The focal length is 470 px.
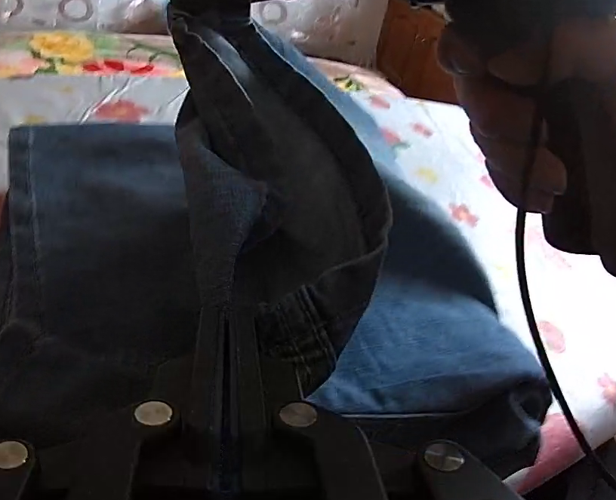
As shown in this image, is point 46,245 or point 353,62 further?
point 353,62

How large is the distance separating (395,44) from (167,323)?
2303 millimetres

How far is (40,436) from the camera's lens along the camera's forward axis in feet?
0.471

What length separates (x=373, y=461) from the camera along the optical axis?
66mm

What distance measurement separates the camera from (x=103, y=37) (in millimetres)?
1233

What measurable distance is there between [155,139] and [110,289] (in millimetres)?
118

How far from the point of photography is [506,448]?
0.194 m

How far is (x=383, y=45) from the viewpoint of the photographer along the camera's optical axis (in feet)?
7.422

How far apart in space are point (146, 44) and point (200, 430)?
1451 mm

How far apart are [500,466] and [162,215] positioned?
224mm

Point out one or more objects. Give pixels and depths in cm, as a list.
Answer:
- jeans (104,246): 23.0 cm
- bed (436,156): 51.1 cm

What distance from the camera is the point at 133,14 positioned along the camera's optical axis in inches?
70.52

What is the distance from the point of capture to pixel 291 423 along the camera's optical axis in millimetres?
76

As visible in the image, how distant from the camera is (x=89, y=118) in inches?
14.68

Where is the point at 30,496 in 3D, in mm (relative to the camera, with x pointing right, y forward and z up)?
(-39, 53, -38)

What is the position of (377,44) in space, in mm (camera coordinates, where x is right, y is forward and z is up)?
(393, 2287, 1060)

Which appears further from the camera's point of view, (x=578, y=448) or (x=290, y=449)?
(x=578, y=448)

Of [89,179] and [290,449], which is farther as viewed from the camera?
[89,179]
